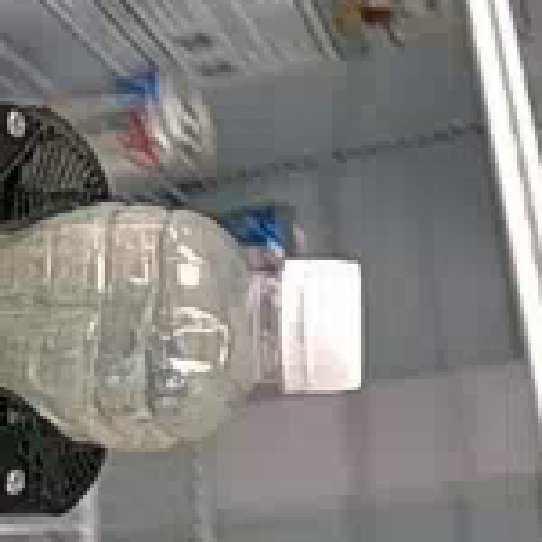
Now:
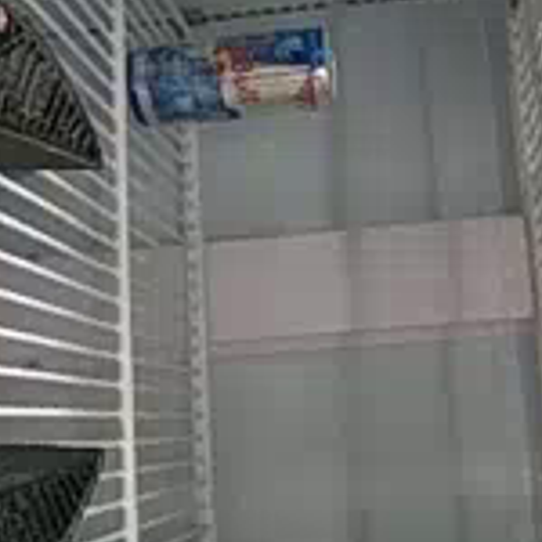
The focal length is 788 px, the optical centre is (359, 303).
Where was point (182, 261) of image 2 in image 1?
hidden
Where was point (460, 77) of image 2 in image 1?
[458, 219]
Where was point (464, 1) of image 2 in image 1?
[454, 144]
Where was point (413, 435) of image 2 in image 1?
out of view
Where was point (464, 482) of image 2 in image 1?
out of view
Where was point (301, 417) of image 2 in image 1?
out of view
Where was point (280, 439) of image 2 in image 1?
out of view
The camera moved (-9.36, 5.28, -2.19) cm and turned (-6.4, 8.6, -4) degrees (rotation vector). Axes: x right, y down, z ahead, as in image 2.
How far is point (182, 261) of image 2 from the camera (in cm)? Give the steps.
In image 1: hidden, so can't triangulate
Depth by eye ≈ 64.9 cm
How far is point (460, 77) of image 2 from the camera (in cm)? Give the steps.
In image 1: (458, 219)
Lens distortion: small
With the camera's turn undone = (458, 219) rotated by (6.4, -8.6, 4) degrees = (349, 133)
Parallax in x = 349 − 460 = -111 px
Pixels from centre = 349 − 359 = -10 px
Depth = (focal length × move right − pixels from centre × move ahead) / parallax = (788 × (-9.36) − (-10) × (-2.19)) / (-111) = (-7375.68 − 21.9) / (-111) = -7397.58 / (-111) = 66.6 cm
